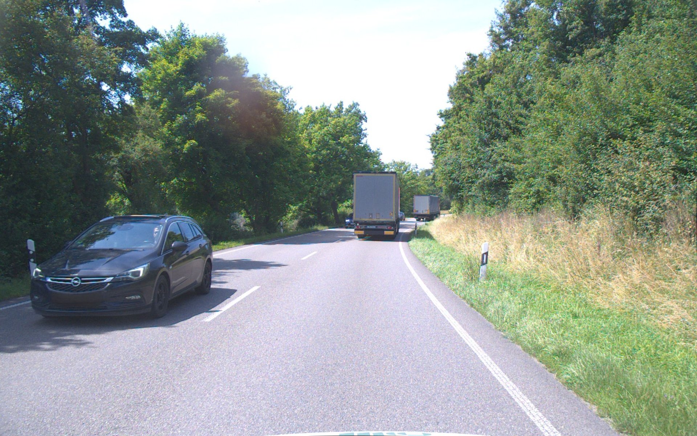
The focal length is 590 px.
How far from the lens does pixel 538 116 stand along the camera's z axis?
26.0m

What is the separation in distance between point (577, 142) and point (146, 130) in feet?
67.3

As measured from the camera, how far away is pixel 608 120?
52.1 feet

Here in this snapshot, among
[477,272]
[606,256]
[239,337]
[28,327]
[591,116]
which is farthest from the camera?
[591,116]

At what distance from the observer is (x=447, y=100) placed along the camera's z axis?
60.5 metres

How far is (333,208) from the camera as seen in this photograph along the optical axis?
7422cm

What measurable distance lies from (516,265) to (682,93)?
5326mm

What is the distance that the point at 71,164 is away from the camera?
18349 mm

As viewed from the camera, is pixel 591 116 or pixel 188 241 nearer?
pixel 188 241

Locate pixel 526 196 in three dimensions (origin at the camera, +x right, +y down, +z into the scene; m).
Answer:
(7.75, -0.78, 26.42)

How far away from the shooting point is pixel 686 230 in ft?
36.9

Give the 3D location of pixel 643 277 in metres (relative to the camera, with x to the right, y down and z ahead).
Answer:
(4.55, 0.94, 9.21)

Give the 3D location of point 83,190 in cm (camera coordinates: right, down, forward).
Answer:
(-911, -78, 1976)

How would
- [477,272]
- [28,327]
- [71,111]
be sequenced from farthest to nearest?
[71,111]
[477,272]
[28,327]

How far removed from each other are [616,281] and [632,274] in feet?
1.37

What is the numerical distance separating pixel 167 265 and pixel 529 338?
5606mm

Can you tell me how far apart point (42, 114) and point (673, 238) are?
15391 mm

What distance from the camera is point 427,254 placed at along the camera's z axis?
21.6 m

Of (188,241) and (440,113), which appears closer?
(188,241)

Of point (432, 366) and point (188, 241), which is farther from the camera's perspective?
point (188, 241)

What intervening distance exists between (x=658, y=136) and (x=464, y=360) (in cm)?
1122

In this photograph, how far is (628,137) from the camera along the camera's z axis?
15180 millimetres

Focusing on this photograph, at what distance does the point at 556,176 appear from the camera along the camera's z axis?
74.2 feet
